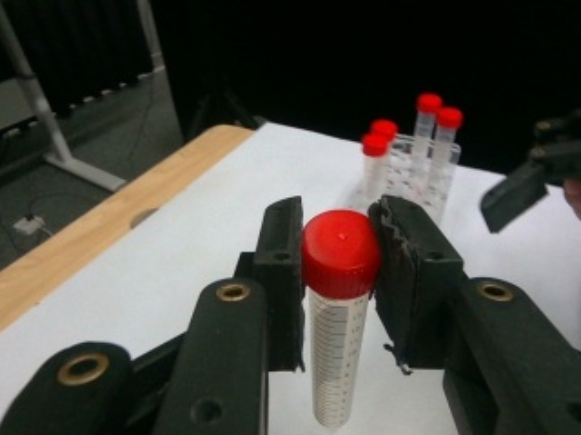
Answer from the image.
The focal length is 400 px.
Input: Tell me the distance from the viewpoint to the surface at column 385, row 414. (Unit: cm)
Output: Looks like 27.4 centimetres.
Input: Is the surface at column 276, row 289 less than 10 centimetres out from the lens? True or false?
Output: true
Input: The surface at column 440, row 343 is how far from the camera in cm?
Output: 7.7 centimetres or so.
Input: Is the surface at column 374, row 142 in front of the surface at column 171, row 180, as seen from the camera? True or false?
Output: true
Input: In this image, which is closer: the surface at column 427, row 374 or the surface at column 162, row 84?
Output: It looks like the surface at column 427, row 374 is nearer.
